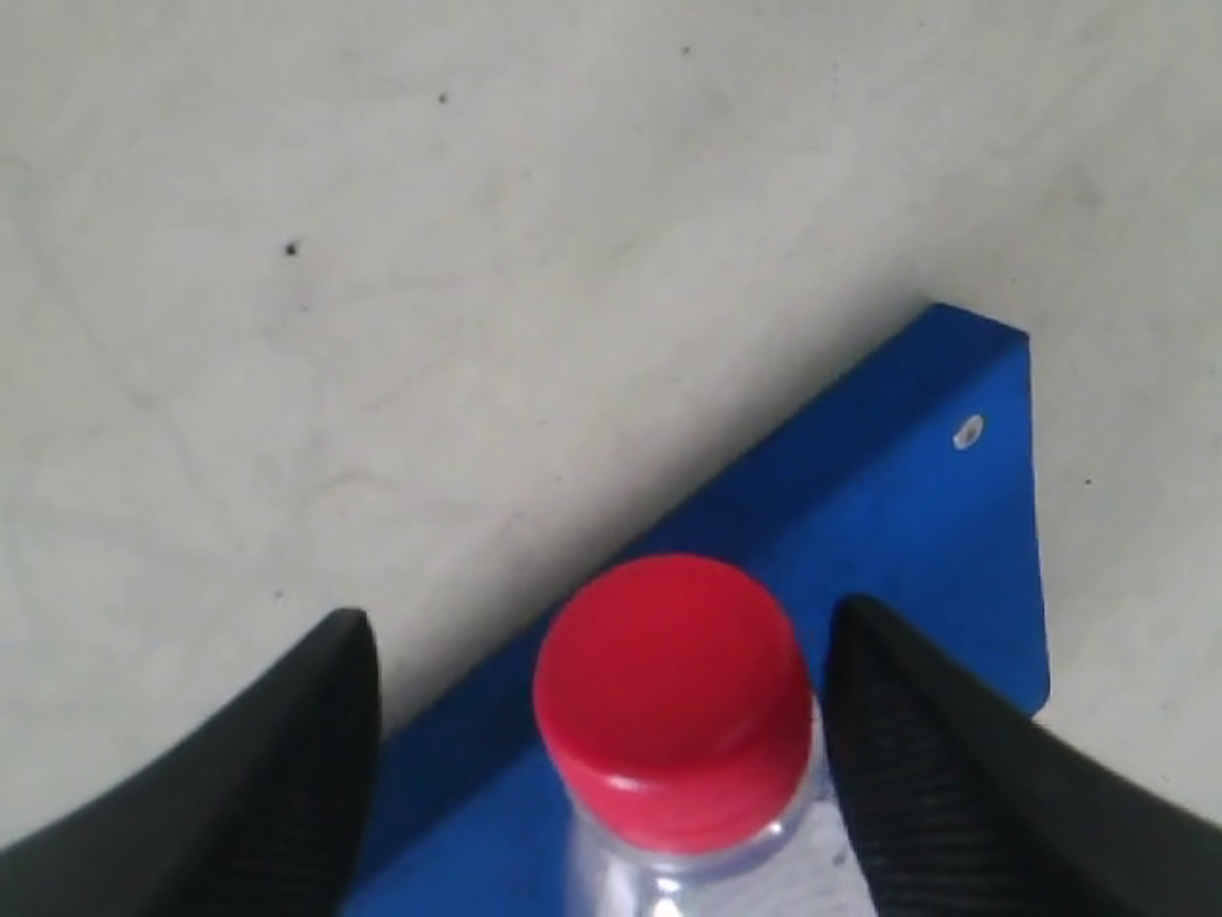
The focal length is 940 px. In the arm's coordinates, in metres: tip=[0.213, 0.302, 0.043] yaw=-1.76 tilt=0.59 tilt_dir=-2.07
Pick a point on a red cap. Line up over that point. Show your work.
Red cap: pixel (669, 698)
Going straight down, the gripper lands at: (619, 683)
Offset right in the picture: about -0.003 m
Offset up in the picture: about 0.011 m
Picture right, in the arm's axes = (cos(yaw), sin(yaw)) = (cos(-1.76), sin(-1.76)) = (-0.188, -0.982)
Picture up, in the arm's axes = (-sin(yaw), cos(yaw)) = (0.982, -0.188)
Move = offset right * picture right + offset up * picture up = -0.003 * (-0.188, -0.982) + 0.011 * (0.982, -0.188) = (0.011, 0.001) m
Target = tip + move = (0.213, 0.302) + (0.011, 0.001) = (0.224, 0.303) m
Distance to move = sqrt(0.011^2 + 0.001^2) = 0.011 m
Already lined up (within 0.02 m)? 0.011 < 0.02, so yes
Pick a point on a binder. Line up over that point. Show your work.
Binder: pixel (917, 497)
Going straight down, the gripper lands at: (619, 683)
Offset right in the picture: about 0.087 m
Offset up in the picture: about -0.017 m, after correcting for the viewing angle (in raw pixels, the point is above the landing spot)
Picture right, in the arm's axes = (cos(yaw), sin(yaw)) = (cos(-1.76), sin(-1.76)) = (-0.188, -0.982)
Picture up, in the arm's axes = (-sin(yaw), cos(yaw)) = (0.982, -0.188)
Move = offset right * picture right + offset up * picture up = 0.087 * (-0.188, -0.982) + (-0.017) * (0.982, -0.188) = (-0.033, -0.082) m
Target = tip + move = (0.213, 0.302) + (-0.033, -0.082) = (0.180, 0.220) m
Distance to move = sqrt((-0.033)^2 + (-0.082)^2) = 0.088 m
Already lined up (within 0.02 m)? 0.088 >= 0.02, so no
